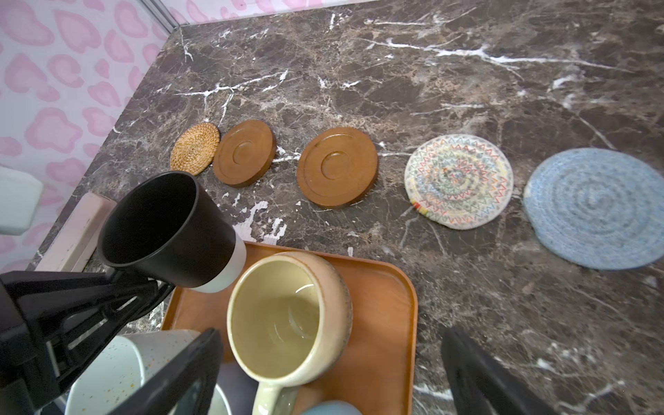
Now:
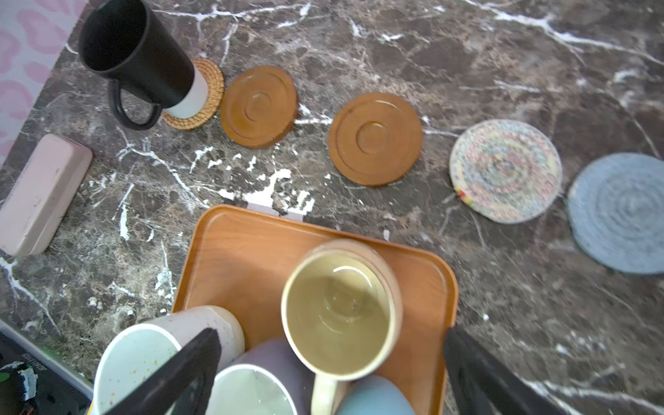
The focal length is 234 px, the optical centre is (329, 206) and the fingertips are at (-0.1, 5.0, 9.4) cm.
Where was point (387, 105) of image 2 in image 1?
[346, 137]
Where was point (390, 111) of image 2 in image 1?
[349, 141]
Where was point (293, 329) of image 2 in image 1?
[239, 340]
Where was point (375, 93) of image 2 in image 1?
[337, 128]
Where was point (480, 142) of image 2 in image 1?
[430, 156]
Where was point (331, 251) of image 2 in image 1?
[271, 258]
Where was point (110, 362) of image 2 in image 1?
[86, 378]
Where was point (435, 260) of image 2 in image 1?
[395, 272]
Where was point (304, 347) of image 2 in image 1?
[247, 355]
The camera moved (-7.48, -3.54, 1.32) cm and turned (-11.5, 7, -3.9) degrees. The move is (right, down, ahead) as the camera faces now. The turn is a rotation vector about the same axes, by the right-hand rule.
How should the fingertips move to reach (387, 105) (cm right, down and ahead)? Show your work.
Match in image 1: (346, 137)
Lens distortion: small
Corrected for the turn = (346, 137) rotated by (11.5, -7, 3.9) degrees = (324, 83)
Parallax in x = 324 − 387 = -63 px
Pixels from centre = 324 − 329 = -5 px
Depth = (focal length × move right − pixels from centre × move ahead) / parallax = (234 × (-7.48) − (-5) × 1.32) / (-63) = (-1750.32 − (-6.6)) / (-63) = -1743.72 / (-63) = 27.7 cm
Right of the camera ≈ 6.8 cm
Down from the camera ≈ -11.2 cm
Offset = (right, down, depth) − fingertips = (6.8, -11.2, 27.7) − (-0.1, 5.0, 9.4) = (6.9, -16.2, 18.3) cm
Between the fingers? no
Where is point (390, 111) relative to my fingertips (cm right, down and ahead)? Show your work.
Match in image 1: (349, 141)
Lens distortion: small
Corrected for the turn = (349, 141) rotated by (11.5, -7, 3.9) degrees = (327, 88)
Parallax in x = 327 − 390 = -63 px
Pixels from centre = 327 − 329 = -2 px
Depth = (focal length × move right − pixels from centre × move ahead) / parallax = (234 × (-7.48) − (-2) × 1.32) / (-63) = (-1750.32 − (-2.64)) / (-63) = -1747.68 / (-63) = 27.7 cm
Right of the camera ≈ 7.2 cm
Down from the camera ≈ -10.6 cm
Offset = (right, down, depth) − fingertips = (7.2, -10.6, 27.7) − (-0.1, 5.0, 9.4) = (7.3, -15.6, 18.3) cm
Between the fingers? no
